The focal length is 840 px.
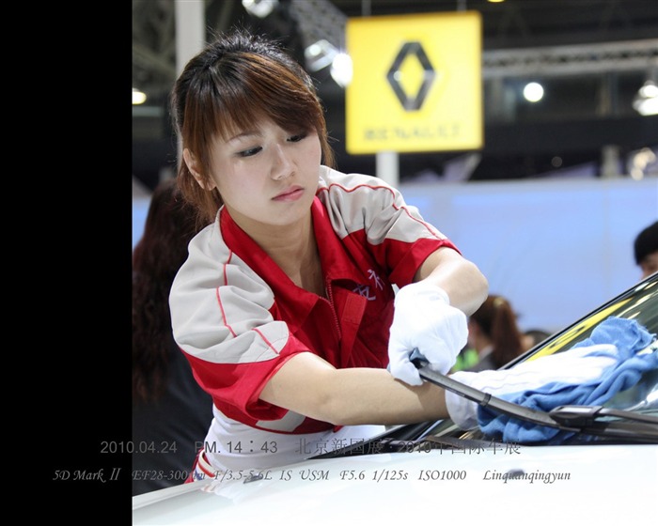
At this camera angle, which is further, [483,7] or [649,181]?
[483,7]

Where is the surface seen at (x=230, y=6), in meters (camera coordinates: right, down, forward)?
(-0.87, -2.28, 7.45)

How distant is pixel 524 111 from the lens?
1095cm

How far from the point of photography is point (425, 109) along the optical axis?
477cm

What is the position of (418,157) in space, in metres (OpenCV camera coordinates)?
(1.06, -1.24, 9.89)

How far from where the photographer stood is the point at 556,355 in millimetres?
1273

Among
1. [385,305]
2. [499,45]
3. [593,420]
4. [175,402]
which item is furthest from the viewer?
[499,45]

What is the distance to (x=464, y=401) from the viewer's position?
1.17 metres

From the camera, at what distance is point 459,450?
110cm

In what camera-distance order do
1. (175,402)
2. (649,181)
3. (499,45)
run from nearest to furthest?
(175,402), (649,181), (499,45)

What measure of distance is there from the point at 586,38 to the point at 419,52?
5.14 m

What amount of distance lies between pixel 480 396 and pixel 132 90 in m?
0.59

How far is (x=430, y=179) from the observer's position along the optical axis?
1038 cm

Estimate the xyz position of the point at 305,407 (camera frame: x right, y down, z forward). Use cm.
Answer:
(-3, 20, 117)

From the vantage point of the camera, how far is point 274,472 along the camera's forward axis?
3.88 ft

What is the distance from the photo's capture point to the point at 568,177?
1057 cm

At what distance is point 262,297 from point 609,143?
7.79 m

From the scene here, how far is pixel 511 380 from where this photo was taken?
1.17 meters

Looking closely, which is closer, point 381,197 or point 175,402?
point 381,197

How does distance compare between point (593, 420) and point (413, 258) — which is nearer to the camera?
point (593, 420)

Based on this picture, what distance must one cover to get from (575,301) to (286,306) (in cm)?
640

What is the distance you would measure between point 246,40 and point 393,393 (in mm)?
588

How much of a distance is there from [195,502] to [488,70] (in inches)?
352
